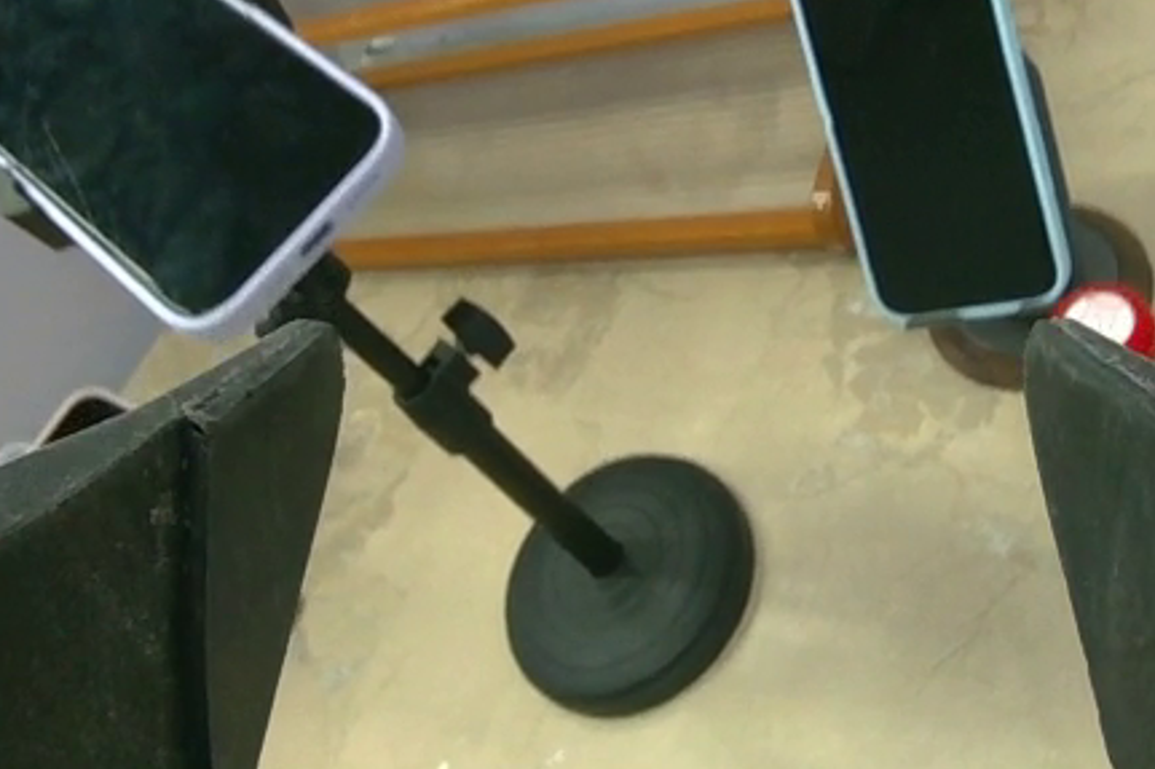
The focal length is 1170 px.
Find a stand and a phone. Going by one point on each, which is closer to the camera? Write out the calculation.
Stand: at (628, 582), depth ≈ 46.9 cm
Phone: at (186, 137), depth ≈ 30.0 cm
Depths: 30.0 < 46.9
Closer to the camera: phone
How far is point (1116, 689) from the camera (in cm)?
11.9
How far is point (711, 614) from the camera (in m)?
0.448
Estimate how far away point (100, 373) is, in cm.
79.1
